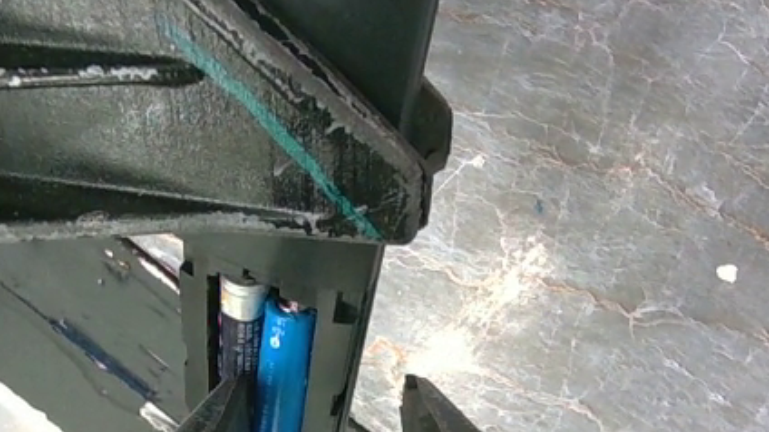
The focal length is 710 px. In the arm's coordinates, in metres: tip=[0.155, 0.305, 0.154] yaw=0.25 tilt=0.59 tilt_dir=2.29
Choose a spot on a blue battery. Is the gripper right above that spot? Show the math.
Blue battery: at (287, 333)
Going straight down, the gripper lands at: (323, 389)
Error right in the image ≈ -0.003 m
Error up in the image ≈ 0.018 m
Image right, in the arm's axes = (cos(yaw), sin(yaw)) = (cos(0.25), sin(0.25)) = (0.969, 0.247)
Image up, in the arm's axes = (-sin(yaw), cos(yaw)) = (-0.247, 0.969)
Move = error right · image right + error up · image up = -0.003 · (0.969, 0.247) + 0.018 · (-0.247, 0.969) = (-0.007, 0.017) m
New position = tip + move = (0.155, 0.305) + (-0.007, 0.017) = (0.148, 0.322) m
Length of the move = √((-0.007)² + 0.017²) = 0.018 m
Lined up (within 0.02 m)? 0.018 < 0.02, so yes
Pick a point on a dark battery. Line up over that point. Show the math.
Dark battery: at (242, 300)
Going straight down, the gripper lands at: (323, 389)
Error right in the image ≈ -0.011 m
Error up in the image ≈ 0.025 m
Image right, in the arm's axes = (cos(yaw), sin(yaw)) = (cos(0.25), sin(0.25)) = (0.969, 0.247)
Image up, in the arm's axes = (-sin(yaw), cos(yaw)) = (-0.247, 0.969)
Move = error right · image right + error up · image up = -0.011 · (0.969, 0.247) + 0.025 · (-0.247, 0.969) = (-0.017, 0.022) m
New position = tip + move = (0.155, 0.305) + (-0.017, 0.022) = (0.138, 0.327) m
Length of the move = √((-0.017)² + 0.022²) = 0.028 m
Lined up before moving (within 0.02 m)? 0.028 ≥ 0.02, so no
